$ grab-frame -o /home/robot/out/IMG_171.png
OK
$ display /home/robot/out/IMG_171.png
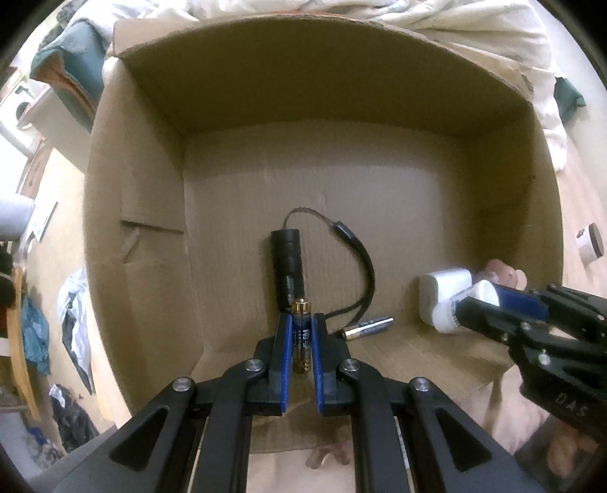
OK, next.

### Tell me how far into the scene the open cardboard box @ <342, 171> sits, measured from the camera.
Approximately 17.0 centimetres.

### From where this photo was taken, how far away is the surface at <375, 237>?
Approximately 17.5 centimetres.

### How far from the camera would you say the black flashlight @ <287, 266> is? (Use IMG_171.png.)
Approximately 15.2 centimetres.

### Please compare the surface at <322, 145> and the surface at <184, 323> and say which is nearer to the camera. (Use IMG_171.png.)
The surface at <184, 323>.

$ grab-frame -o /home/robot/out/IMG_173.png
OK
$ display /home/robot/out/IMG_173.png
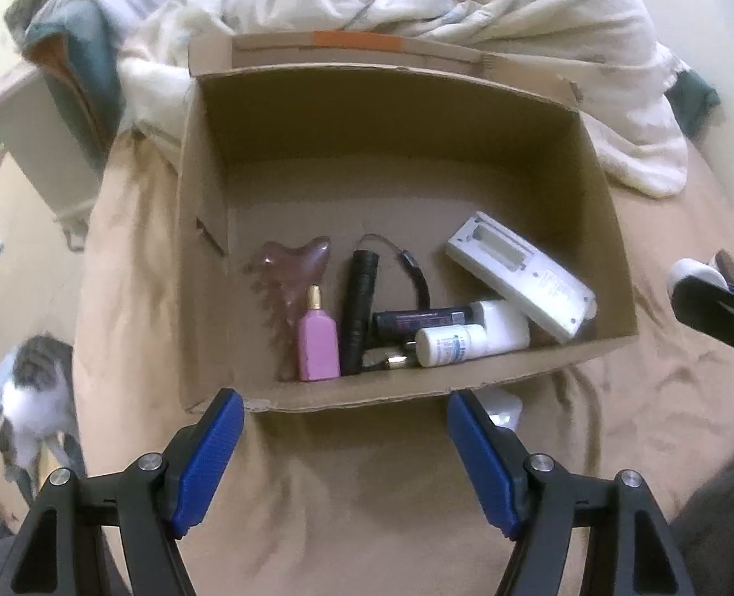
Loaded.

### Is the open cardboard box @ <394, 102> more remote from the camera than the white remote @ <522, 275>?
No.

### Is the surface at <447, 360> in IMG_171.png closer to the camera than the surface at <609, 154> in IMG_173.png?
Yes.

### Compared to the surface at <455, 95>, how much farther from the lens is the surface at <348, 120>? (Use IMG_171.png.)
Approximately 5.4 centimetres.

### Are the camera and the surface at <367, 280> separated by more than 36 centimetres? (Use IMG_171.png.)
No.

